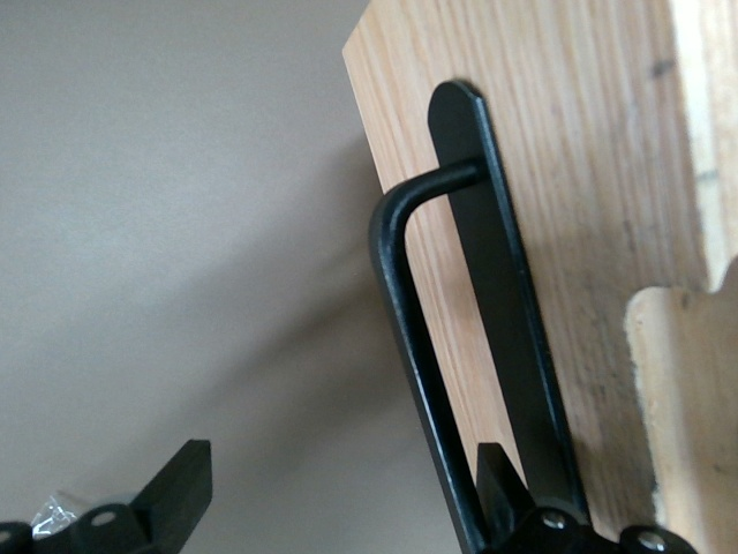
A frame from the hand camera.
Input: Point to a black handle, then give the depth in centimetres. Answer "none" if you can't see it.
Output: (420, 335), 11.6 centimetres
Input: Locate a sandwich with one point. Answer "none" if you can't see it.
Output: none
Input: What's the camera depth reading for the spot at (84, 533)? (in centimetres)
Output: 9.6 centimetres
